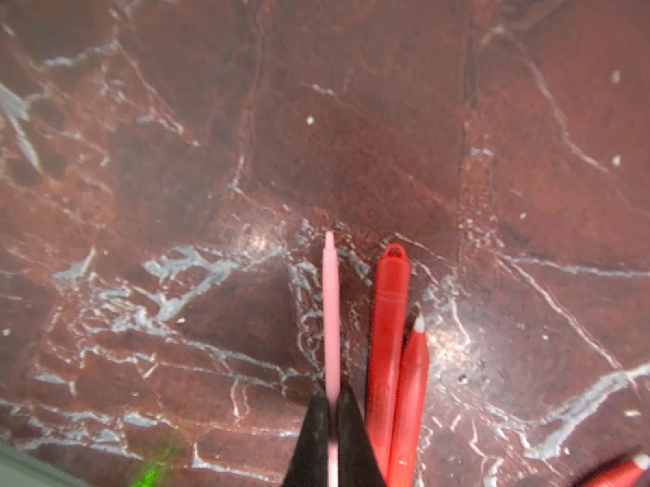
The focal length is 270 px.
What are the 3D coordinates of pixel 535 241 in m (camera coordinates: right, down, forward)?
(0.058, -0.001, 0.073)

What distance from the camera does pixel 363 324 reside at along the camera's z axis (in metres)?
0.086

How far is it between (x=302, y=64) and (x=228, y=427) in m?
0.118

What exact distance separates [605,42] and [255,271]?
101 mm

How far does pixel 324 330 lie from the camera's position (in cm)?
8.6

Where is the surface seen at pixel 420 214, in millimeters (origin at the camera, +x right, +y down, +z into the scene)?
(26, -7, 74)

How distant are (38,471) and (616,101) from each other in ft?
0.800

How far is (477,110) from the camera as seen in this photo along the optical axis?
0.066 metres

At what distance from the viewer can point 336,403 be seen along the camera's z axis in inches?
3.56

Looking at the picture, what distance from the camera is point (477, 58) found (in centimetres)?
6.2

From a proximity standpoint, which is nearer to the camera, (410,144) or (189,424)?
(410,144)

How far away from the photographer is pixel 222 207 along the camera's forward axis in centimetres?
8.0

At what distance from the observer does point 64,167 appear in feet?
0.267

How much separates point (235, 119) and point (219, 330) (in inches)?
2.46

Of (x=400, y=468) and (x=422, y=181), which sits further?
(x=400, y=468)

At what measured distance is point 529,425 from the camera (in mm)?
91

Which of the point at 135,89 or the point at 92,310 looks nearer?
the point at 135,89
